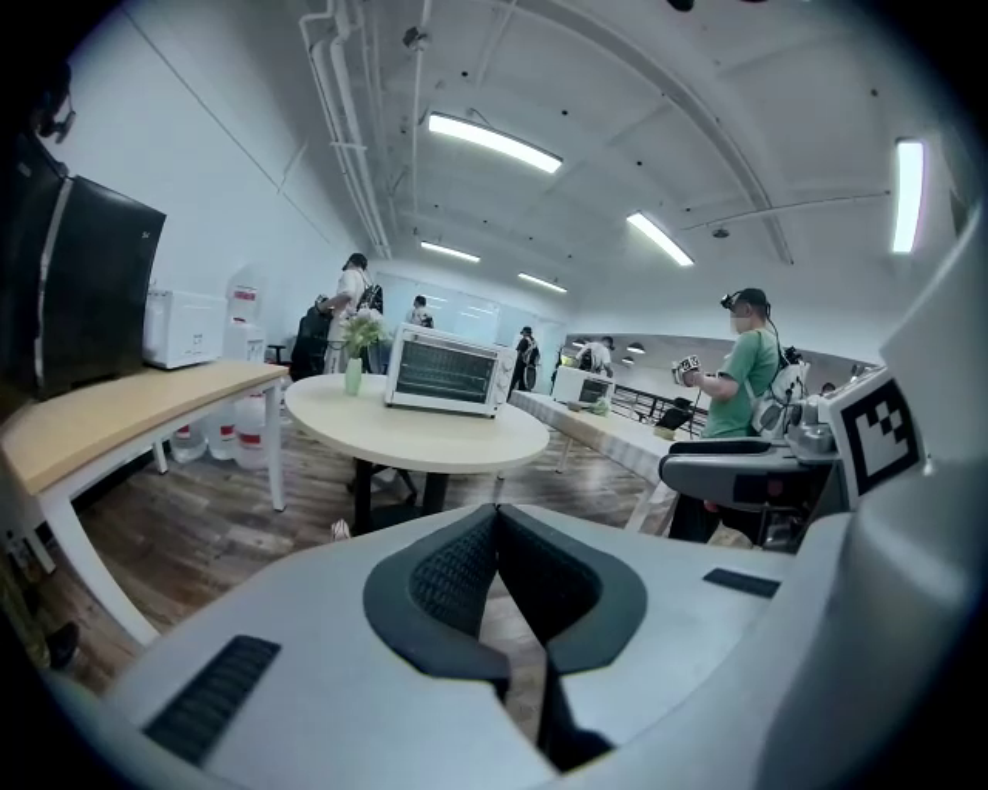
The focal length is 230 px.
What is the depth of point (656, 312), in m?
4.757
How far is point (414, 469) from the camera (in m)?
0.500
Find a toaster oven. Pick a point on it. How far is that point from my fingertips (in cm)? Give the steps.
Where the fingertips would meet: at (514, 500), depth ≈ 11.0 cm
Toaster oven: at (450, 372), depth ≈ 82.4 cm
Forward = object depth − fingertip depth = 82.4 − 11.0 = 71.4 cm
Right of the fingertips ≈ -17.9 cm
Down from the fingertips ≈ -12.5 cm
Distance = √(forward² + right² + down²) = √(71.4² + (-17.9)² + (-12.5)²) = 74.7 cm
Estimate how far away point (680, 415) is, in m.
3.028
